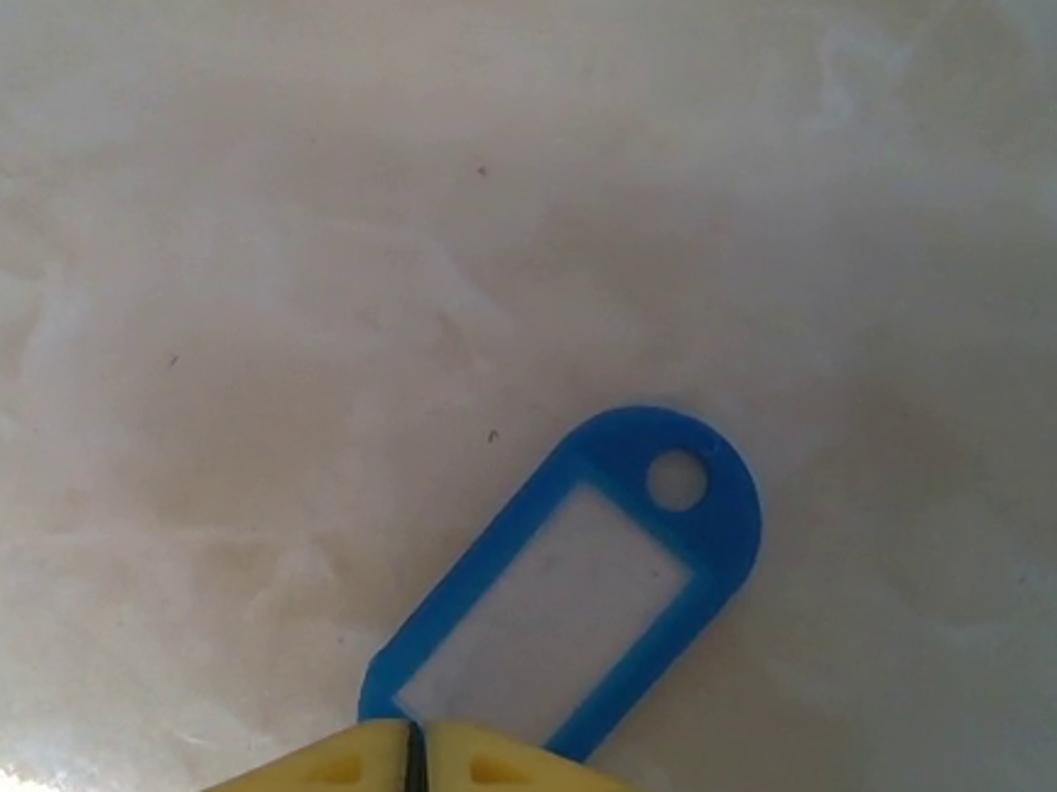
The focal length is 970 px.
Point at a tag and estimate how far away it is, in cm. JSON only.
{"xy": [575, 597], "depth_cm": 9.7}
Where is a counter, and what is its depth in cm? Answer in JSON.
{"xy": [123, 175], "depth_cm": 10.6}
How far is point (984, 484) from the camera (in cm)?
9.0
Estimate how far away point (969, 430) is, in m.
0.09
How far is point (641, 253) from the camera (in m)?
0.10
